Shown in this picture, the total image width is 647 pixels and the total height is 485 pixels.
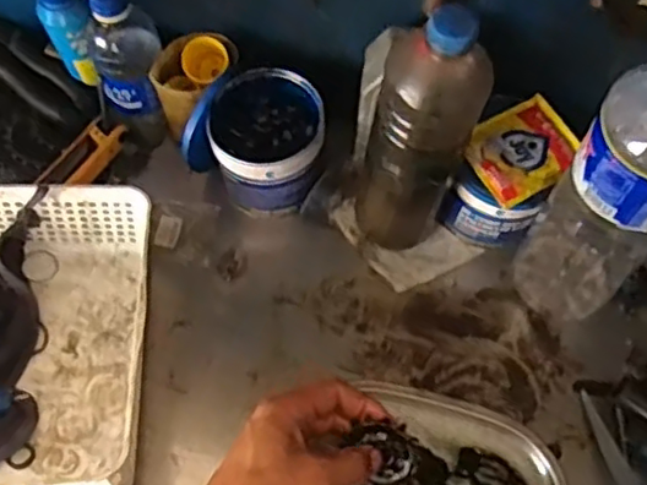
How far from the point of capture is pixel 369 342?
0.657 m

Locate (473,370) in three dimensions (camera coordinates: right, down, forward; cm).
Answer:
(12.9, 11.0, 64.5)

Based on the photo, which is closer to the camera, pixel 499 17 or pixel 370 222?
pixel 499 17

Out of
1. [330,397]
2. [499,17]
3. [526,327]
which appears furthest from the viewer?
[526,327]

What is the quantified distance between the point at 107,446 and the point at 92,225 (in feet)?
0.629

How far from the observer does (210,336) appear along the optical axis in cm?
65.8

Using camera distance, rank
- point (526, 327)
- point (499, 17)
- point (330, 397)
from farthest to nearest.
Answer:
1. point (526, 327)
2. point (499, 17)
3. point (330, 397)

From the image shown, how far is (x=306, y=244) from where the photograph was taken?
70.3 cm

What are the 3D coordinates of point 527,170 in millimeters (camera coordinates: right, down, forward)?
(170, -60, 624)

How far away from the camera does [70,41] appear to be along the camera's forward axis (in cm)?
67.4

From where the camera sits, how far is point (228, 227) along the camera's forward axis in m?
0.707

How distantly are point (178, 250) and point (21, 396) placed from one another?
18.1 centimetres

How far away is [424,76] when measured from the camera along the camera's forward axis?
19.41 inches

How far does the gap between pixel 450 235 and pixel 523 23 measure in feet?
0.665

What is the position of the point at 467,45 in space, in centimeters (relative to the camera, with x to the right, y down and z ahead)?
(9.0, -12.3, 46.8)

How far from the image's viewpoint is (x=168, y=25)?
0.671 metres

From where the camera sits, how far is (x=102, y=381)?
0.620 metres

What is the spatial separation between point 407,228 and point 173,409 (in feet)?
0.826

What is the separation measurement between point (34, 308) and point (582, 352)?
47.7 centimetres

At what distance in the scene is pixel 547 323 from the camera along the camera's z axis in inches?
26.31

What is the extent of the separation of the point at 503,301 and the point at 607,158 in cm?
23.1

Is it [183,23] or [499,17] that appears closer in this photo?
[499,17]

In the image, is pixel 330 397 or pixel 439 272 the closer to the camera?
pixel 330 397
